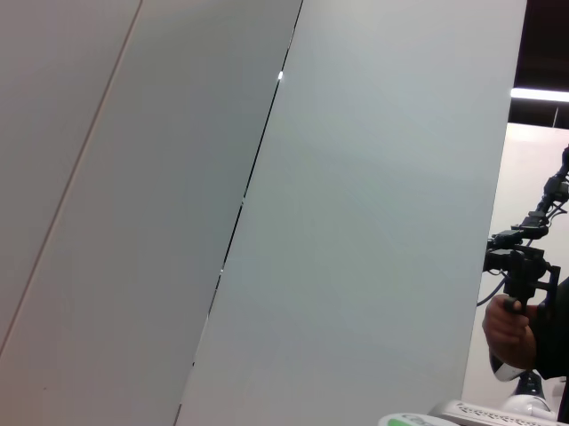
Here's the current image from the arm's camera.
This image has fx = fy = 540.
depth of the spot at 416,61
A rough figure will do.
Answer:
roughly 94 centimeters
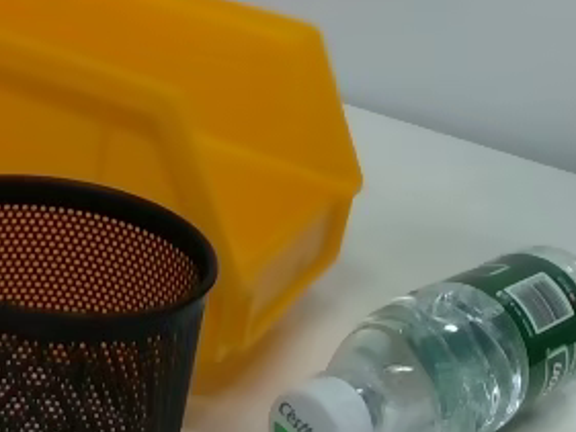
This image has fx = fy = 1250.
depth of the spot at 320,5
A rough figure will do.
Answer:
roughly 87 centimeters
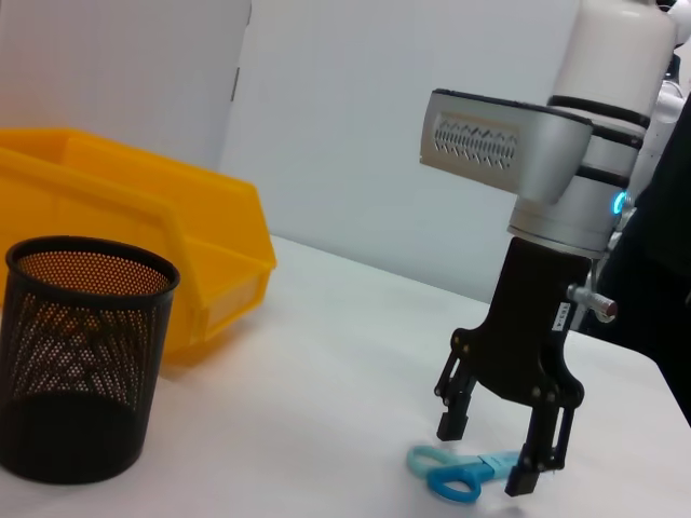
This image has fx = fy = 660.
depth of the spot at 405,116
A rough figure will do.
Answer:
roughly 84 centimeters
